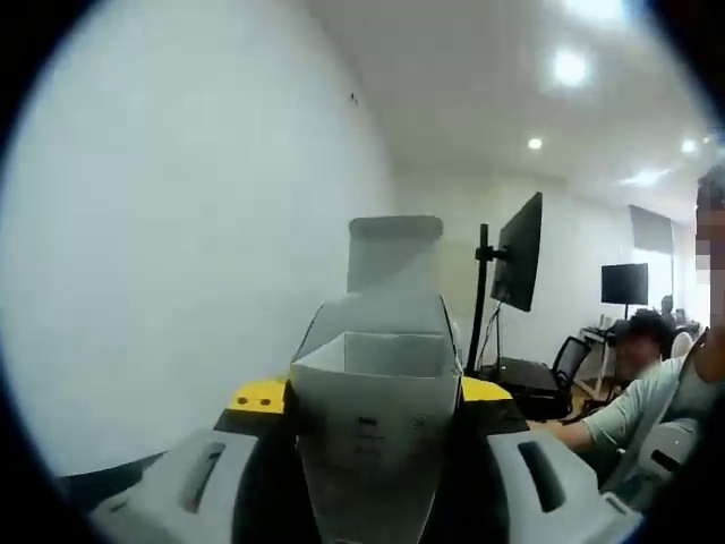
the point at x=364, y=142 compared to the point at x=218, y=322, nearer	The point at x=218, y=322
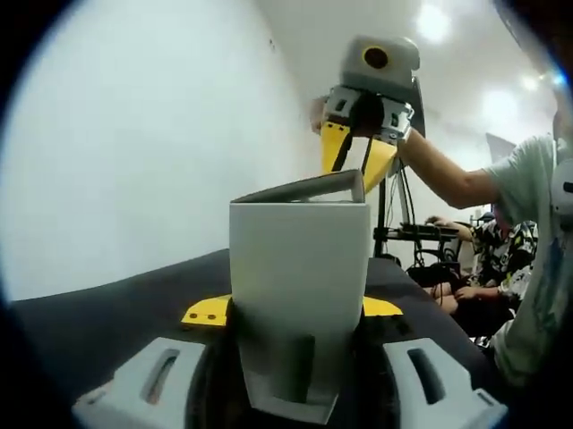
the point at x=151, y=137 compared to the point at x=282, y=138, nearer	The point at x=151, y=137
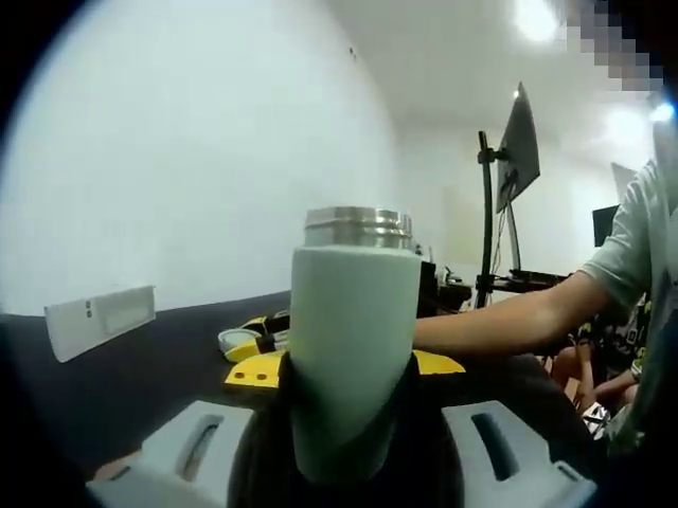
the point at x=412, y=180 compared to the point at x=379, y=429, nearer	The point at x=379, y=429
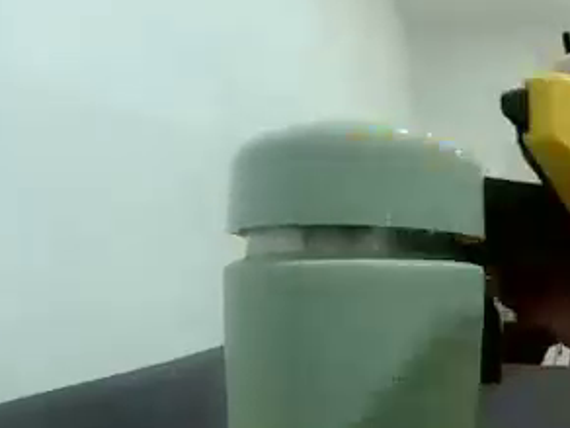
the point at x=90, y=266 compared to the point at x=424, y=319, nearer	The point at x=424, y=319
